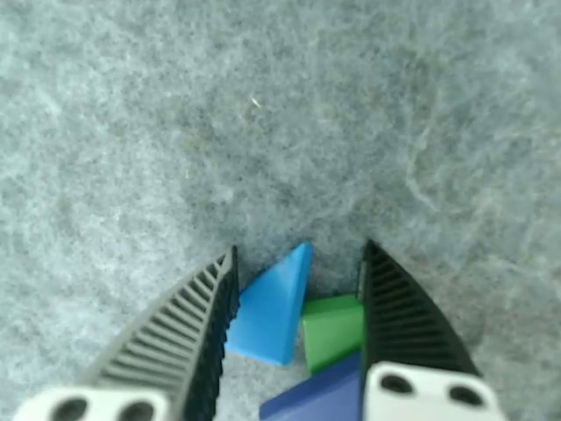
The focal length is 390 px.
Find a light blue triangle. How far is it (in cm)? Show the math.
Pixel: (264, 331)
Edges: (241, 293), (301, 305)
Size in the image = sqrt((301 - 241)**2 + (305 - 293)**2) = 61 px
Actual size ~ 1.8 cm
Depth = focal length * actual size / size in the image = 390 * 1.8 / 61 = 11.5 cm
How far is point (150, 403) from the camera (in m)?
0.070
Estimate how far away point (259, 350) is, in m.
0.118
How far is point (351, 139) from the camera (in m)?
0.105
